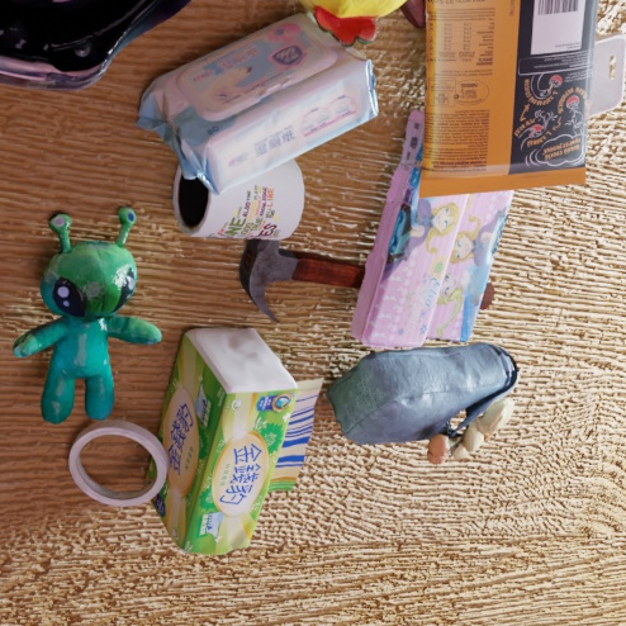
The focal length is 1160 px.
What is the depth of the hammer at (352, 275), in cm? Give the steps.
Edges: (239, 257), (489, 307)
Actual span parallel to the image plane ≈ 25.0 cm
Span in pixels = √((489 - 239)² + (307 - 257)²) = 255 px
Distance from the camera = focal length × actual span / span in pixels = 1160 × 25.0 / 255 = 113.7 cm
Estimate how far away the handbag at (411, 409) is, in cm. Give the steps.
Edges: (327, 396), (518, 379)
Actual span parallel to the image plane ≈ 19.4 cm
Span in pixels = √((518 - 327)² + (396 - 379)²) = 192 px
Distance from the camera = focal length × actual span / span in pixels = 1160 × 19.4 / 192 = 117.2 cm
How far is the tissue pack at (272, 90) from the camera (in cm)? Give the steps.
Edges: (167, 144), (360, 54)
Actual span parallel to the image plane ≈ 17.3 cm
Span in pixels = √((360 - 167)² + (144 - 54)²) = 213 px
Distance from the camera = focal length × actual span / span in pixels = 1160 × 17.3 / 213 = 94.2 cm
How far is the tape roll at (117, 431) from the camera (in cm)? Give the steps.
Edges: (68, 463), (168, 464)
Actual span parallel to the image plane ≈ 9.4 cm
Span in pixels = √((168 - 68)² + (464 - 463)²) = 100 px
Distance from the camera = focal length × actual span / span in pixels = 1160 × 9.4 / 100 = 109.0 cm
